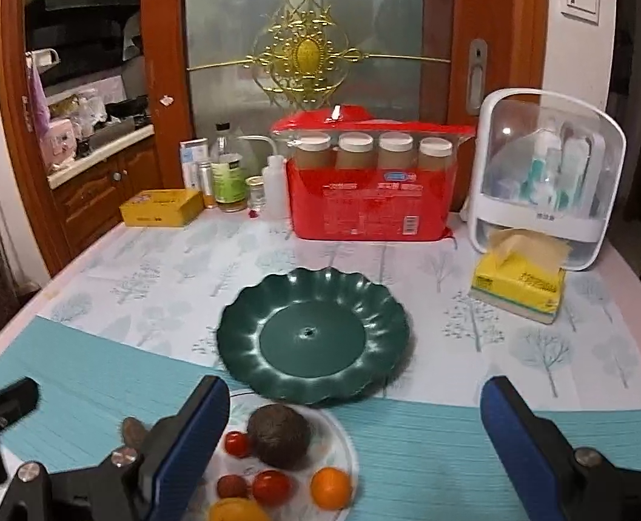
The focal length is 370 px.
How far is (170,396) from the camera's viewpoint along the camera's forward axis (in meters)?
0.39

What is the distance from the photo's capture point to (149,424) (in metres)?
0.35

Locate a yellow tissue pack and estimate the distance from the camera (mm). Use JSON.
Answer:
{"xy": [521, 285], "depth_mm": 456}

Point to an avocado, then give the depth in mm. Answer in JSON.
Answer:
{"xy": [281, 435], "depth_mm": 295}

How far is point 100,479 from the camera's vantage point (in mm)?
63

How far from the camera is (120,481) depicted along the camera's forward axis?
0.06m

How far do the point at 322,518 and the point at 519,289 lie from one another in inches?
15.15

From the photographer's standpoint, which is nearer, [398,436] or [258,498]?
[258,498]

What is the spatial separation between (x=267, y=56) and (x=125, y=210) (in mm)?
468

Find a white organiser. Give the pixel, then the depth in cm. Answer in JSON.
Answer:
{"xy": [551, 176], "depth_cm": 55.0}

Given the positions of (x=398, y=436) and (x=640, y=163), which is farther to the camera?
(x=640, y=163)

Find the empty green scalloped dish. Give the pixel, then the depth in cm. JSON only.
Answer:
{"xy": [315, 341], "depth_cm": 45.2}

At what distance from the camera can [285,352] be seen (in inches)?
17.28

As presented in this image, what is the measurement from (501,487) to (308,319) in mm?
314

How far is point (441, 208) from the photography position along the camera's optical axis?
617 mm

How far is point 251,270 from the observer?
0.60m

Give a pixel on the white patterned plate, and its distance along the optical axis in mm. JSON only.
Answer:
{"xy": [339, 435], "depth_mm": 344}

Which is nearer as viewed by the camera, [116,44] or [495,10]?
[495,10]

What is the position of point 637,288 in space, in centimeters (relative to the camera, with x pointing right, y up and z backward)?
(58.3, -4.4, -49.9)

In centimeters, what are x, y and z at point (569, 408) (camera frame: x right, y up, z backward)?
(28.3, -16.9, -33.0)

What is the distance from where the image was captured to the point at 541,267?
463 millimetres

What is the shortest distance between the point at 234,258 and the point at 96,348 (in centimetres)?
28.4
